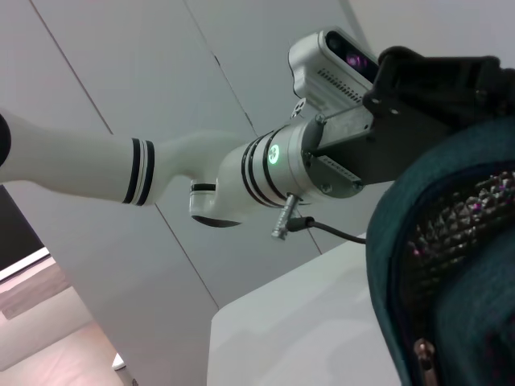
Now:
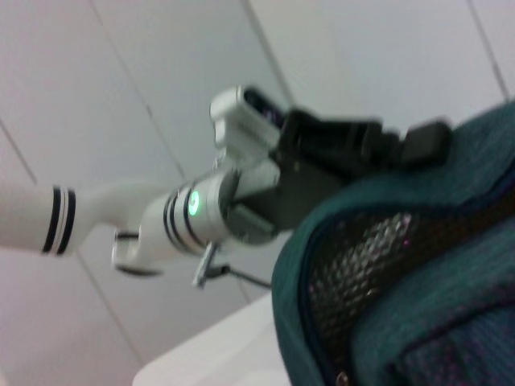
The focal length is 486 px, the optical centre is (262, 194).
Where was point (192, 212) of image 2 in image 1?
[272, 164]
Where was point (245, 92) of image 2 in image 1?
[327, 37]
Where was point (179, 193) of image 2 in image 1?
[257, 144]
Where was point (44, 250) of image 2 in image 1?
[125, 201]
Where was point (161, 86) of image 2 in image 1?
[232, 34]
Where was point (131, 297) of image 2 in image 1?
[207, 245]
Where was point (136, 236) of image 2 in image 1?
[213, 187]
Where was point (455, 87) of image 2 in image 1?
out of view
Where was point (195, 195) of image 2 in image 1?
[275, 145]
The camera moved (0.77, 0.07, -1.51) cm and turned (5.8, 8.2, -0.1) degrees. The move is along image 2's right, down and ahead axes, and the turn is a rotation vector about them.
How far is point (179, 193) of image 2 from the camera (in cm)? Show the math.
Same point in image 1: (257, 144)
Lens distortion: small
With the camera's turn undone = (257, 144) rotated by (-5.8, -8.2, 0.1) degrees = (187, 193)
Disparity in x = 187 - 179 = 8 px, too small to triangulate
Depth by eye: about 38.5 cm
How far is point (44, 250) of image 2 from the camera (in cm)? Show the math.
Same point in image 1: (125, 201)
Lens distortion: small
With the camera's turn undone = (125, 201) rotated by (-5.8, -8.2, 0.1) degrees = (45, 252)
Disparity in y = 252 - 250 = 2 px, too small to triangulate
Depth by eye: about 42.1 cm
